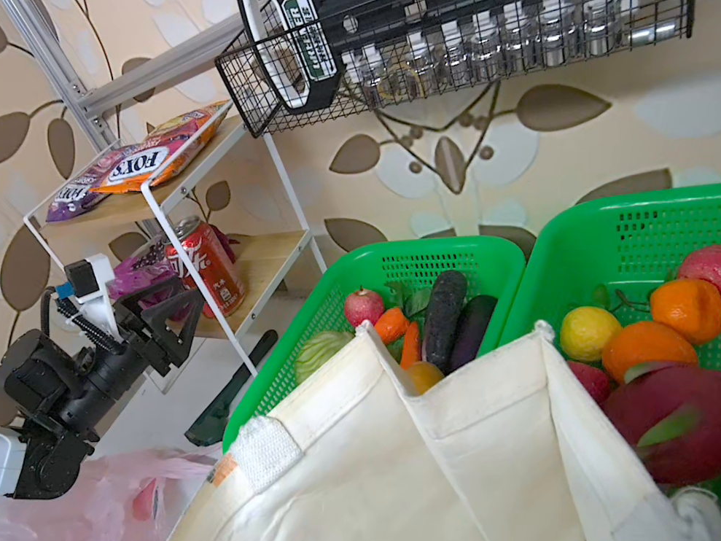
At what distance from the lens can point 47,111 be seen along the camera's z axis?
31.30 inches

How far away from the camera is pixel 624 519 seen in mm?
201

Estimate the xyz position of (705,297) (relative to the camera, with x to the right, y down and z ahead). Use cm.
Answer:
(31.2, 2.8, 54.2)

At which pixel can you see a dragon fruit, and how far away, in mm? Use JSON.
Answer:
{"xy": [679, 418], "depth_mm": 405}

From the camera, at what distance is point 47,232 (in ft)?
2.028

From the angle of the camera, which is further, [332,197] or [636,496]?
[332,197]

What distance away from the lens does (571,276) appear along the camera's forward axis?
0.620m

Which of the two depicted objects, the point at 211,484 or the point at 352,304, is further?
the point at 352,304

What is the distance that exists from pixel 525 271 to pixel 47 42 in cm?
81.8

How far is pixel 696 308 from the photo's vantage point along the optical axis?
536 mm

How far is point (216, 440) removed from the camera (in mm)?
661

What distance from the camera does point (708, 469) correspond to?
408 mm

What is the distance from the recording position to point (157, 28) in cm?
70.2

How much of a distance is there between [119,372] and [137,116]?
0.494 meters

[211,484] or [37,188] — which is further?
[37,188]

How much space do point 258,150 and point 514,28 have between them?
451 millimetres

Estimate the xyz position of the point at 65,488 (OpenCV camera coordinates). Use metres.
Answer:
(-0.309, 0.215, 0.446)

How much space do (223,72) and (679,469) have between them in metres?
0.499
